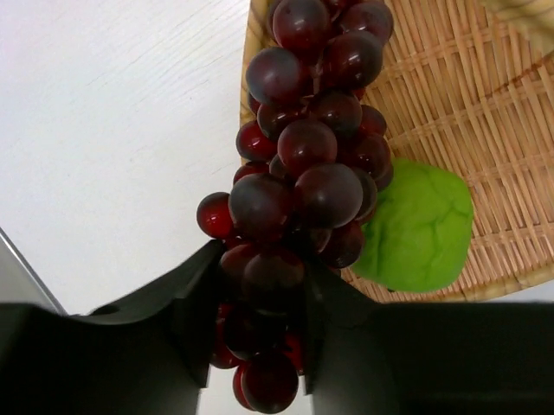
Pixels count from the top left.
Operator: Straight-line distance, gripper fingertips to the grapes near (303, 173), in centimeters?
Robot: 5.3
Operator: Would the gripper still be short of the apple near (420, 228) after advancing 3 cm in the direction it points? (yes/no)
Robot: No
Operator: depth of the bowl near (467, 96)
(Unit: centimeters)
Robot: 17.1
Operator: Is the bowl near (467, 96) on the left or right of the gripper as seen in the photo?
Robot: right
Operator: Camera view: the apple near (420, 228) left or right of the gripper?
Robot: right
